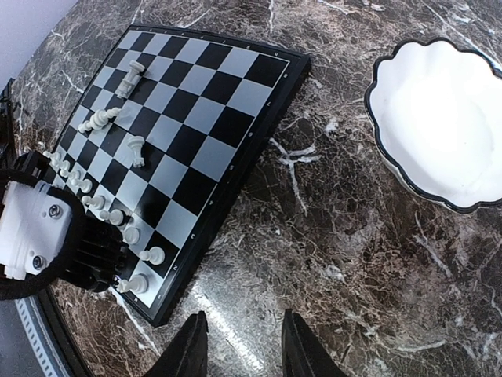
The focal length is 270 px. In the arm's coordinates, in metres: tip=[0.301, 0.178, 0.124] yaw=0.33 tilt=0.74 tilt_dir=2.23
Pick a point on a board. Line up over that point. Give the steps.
Board: at (208, 100)
Where the gripper would land: (287, 289)
Offset right in the picture ≈ -0.064 m
Offset up in the picture ≈ 0.168 m
Picture right, in the arm's axes = (cos(yaw), sin(yaw)) = (cos(0.33), sin(0.33)) = (0.946, 0.324)
Picture up, in the arm's axes = (-sin(yaw), cos(yaw)) = (-0.324, 0.946)
Move = offset right · picture right + offset up · picture up = -0.064 · (0.946, 0.324) + 0.168 · (-0.324, 0.946) = (-0.115, 0.138) m
Target = tip + move = (0.301, 0.178) + (-0.115, 0.138) = (0.186, 0.316) m
Length of the move = √((-0.115)² + 0.138²) = 0.180 m
Lined up already (within 0.02 m)? 0.180 ≥ 0.02, so no
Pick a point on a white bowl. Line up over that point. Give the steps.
White bowl: at (433, 98)
Where the gripper would land: (287, 289)
Offset right in the picture ≈ 0.140 m
Offset up in the picture ≈ 0.147 m
Picture right, in the arm's axes = (cos(yaw), sin(yaw)) = (cos(0.33), sin(0.33)) = (0.946, 0.324)
Picture up, in the arm's axes = (-sin(yaw), cos(yaw)) = (-0.324, 0.946)
Move = offset right · picture right + offset up · picture up = 0.140 · (0.946, 0.324) + 0.147 · (-0.324, 0.946) = (0.085, 0.184) m
Target = tip + move = (0.301, 0.178) + (0.085, 0.184) = (0.386, 0.362) m
Length of the move = √(0.085² + 0.184²) = 0.203 m
Lined up already (within 0.02 m)? 0.203 ≥ 0.02, so no
